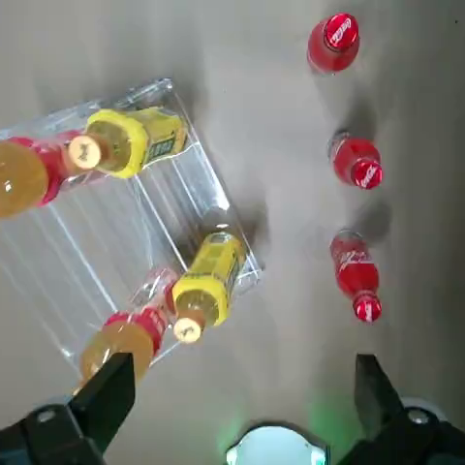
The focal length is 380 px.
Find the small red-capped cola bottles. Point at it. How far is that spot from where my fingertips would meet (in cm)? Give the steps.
Where the fingertips would meet: pixel (247, 359), depth ≈ 15.6 cm
Small red-capped cola bottles: pixel (355, 267), depth ≈ 45.3 cm
Forward = object depth − fingertip depth = 45.3 − 15.6 = 29.7 cm
Right of the fingertips ≈ 11.4 cm
Down from the fingertips ≈ -1.5 cm
Total distance = √(forward² + right² + down²) = √(29.7² + 11.4² + (-1.5)²) = 31.8 cm
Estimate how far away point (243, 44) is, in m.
0.484
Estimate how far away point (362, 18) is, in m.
0.462
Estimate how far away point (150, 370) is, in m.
0.685
